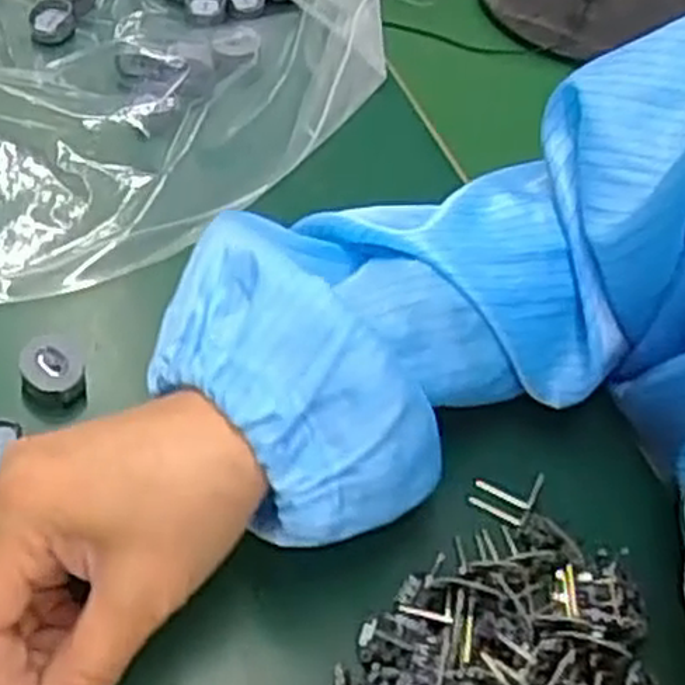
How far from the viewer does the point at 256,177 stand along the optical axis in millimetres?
483

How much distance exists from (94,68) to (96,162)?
2.55 inches

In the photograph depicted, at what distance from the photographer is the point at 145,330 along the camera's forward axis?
1.444 feet

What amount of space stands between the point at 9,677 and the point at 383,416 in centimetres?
14.4

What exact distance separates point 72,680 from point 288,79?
13.02 inches

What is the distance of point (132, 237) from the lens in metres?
0.445

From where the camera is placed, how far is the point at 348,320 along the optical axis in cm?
32.1

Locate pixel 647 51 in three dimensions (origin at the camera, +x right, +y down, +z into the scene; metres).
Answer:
(0.115, -0.112, 0.375)

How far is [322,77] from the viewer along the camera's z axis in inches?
20.08

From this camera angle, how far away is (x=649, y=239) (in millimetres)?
360

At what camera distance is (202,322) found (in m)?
0.343

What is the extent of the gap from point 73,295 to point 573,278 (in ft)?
0.708

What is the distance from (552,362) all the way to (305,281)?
125 mm

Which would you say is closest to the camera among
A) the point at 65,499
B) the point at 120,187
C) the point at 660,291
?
the point at 65,499

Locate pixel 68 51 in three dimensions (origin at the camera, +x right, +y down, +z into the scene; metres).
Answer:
(-0.159, -0.169, 0.522)

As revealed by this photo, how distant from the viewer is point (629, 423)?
444 millimetres

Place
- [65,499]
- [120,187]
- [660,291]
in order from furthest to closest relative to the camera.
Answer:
[120,187] → [660,291] → [65,499]

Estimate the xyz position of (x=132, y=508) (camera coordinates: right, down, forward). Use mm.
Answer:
(-65, 50, 298)

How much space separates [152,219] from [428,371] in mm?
163

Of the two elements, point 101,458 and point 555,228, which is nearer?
point 101,458

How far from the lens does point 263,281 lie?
1.072 ft

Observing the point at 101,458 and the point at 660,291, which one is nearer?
the point at 101,458
